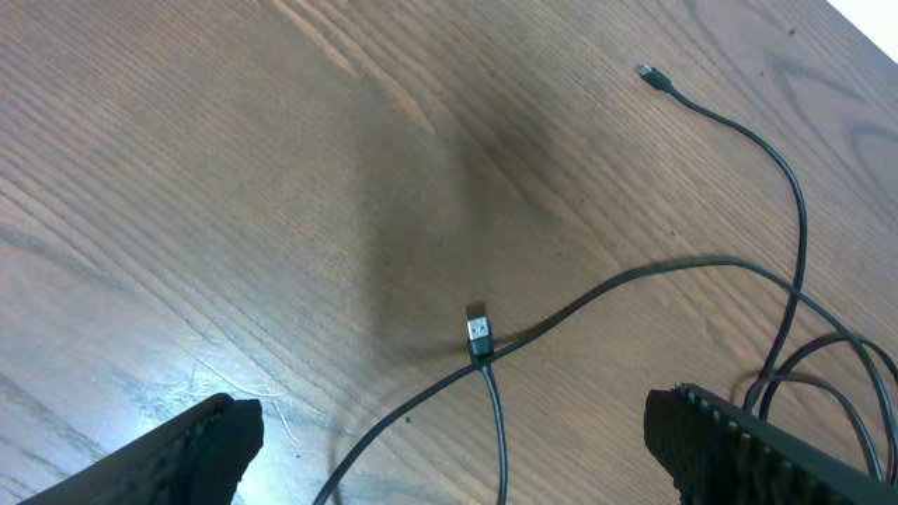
**Question:** the move, not forward, that aims the claw at the small plug seen at column 650, row 75 (cm)? No need to be exact.
**Answer:** 15 cm to the right and 4 cm up should do it.

**Question:** Given the gripper's current pointing direction, how far ahead of the fingertips is the small plug seen at column 650, row 75 (cm)? No need to be exact.
**Answer:** 31 cm forward.

